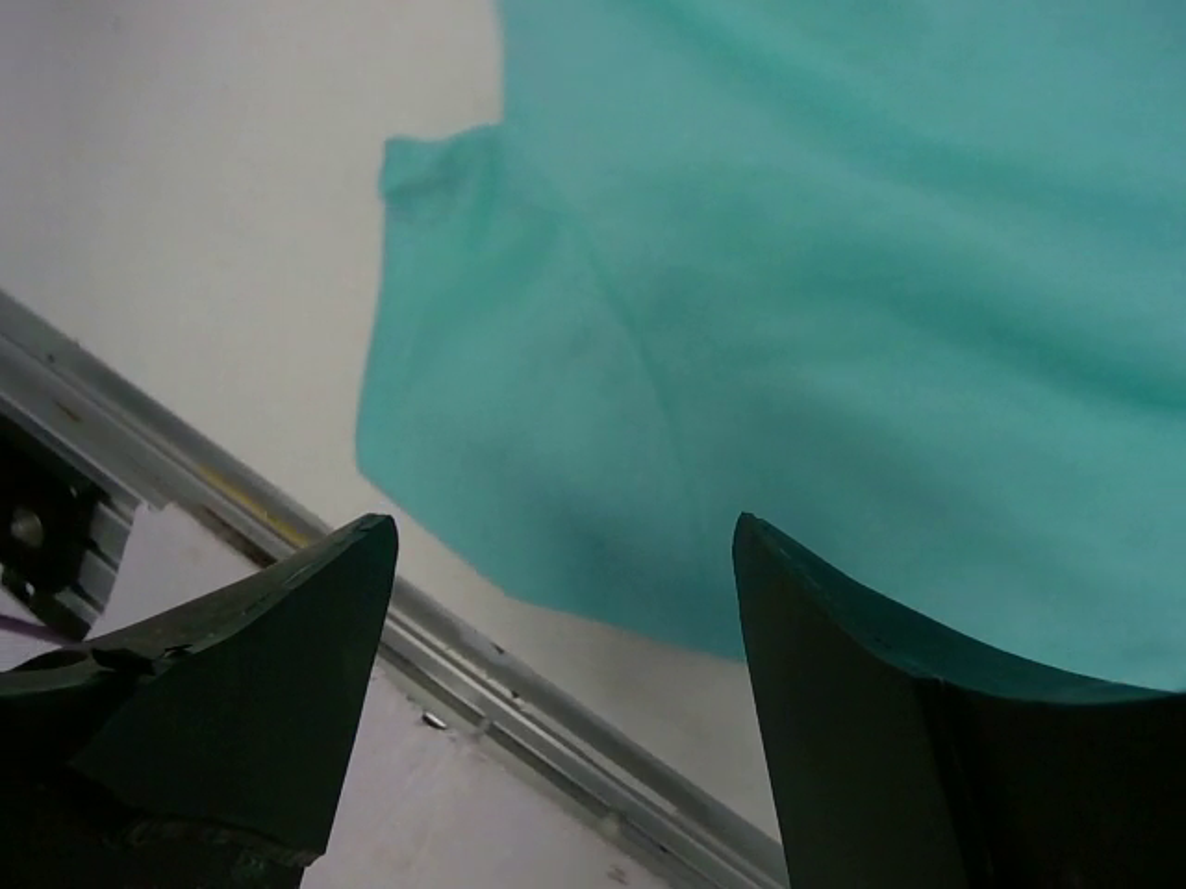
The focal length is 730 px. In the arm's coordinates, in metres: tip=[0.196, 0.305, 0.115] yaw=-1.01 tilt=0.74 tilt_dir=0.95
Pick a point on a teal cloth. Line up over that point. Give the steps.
Teal cloth: at (829, 269)
Spot straight below the gripper: (672, 447)
Gap right in the image ≈ 0.045 m
Gap up in the image ≈ 0.055 m
Image right, in the arm's axes = (cos(yaw), sin(yaw)) = (cos(-1.01), sin(-1.01)) = (0.532, -0.847)
Image up, in the arm's axes = (-sin(yaw), cos(yaw)) = (0.847, 0.532)
Move = gap right × image right + gap up × image up = 0.045 × (0.532, -0.847) + 0.055 × (0.847, 0.532) = (0.071, -0.009) m
New position = tip + move = (0.196, 0.305) + (0.071, -0.009) = (0.267, 0.296) m
Distance to move = √(0.071² + (-0.009)²) = 0.072 m
Already lined up (within 0.02 m)? 0.072 ≥ 0.02, so no
